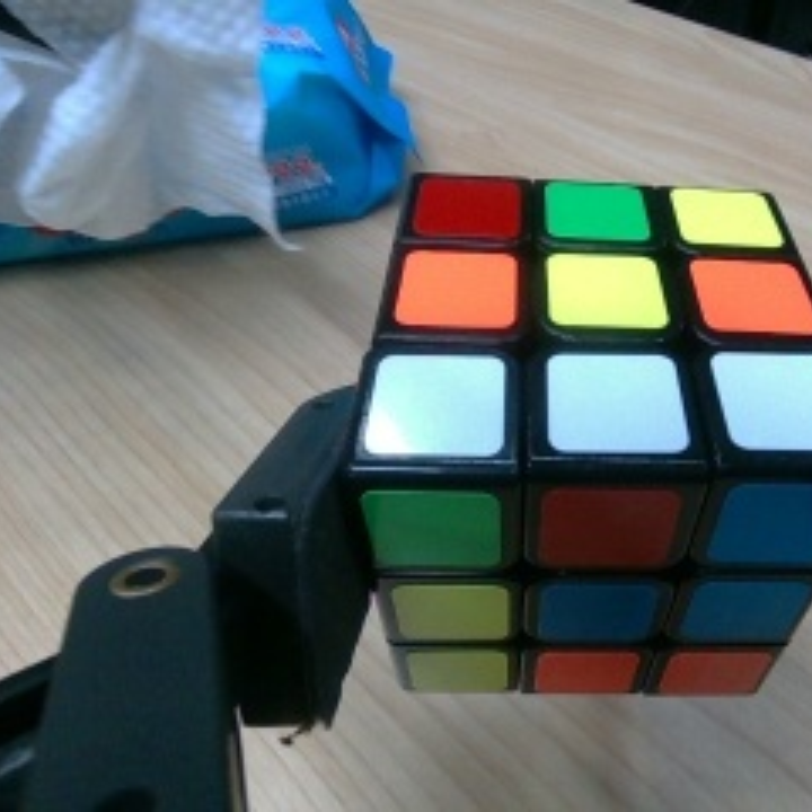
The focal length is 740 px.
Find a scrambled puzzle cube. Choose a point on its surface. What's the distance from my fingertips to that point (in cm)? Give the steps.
Where the fingertips would meet: at (574, 448), depth ≈ 11.2 cm
Scrambled puzzle cube: at (607, 441), depth ≈ 6.7 cm
Ahead = object depth − fingertip depth = 6.7 − 11.2 = -4.5 cm
Right of the fingertips ≈ -0.1 cm
Down from the fingertips ≈ -0.3 cm
Distance = √(ahead² + right² + down²) = √((-4.5)² + (-0.1)² + (-0.3)²) = 4.5 cm
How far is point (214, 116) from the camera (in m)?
0.168
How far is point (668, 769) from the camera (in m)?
0.164
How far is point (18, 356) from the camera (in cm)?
25.2
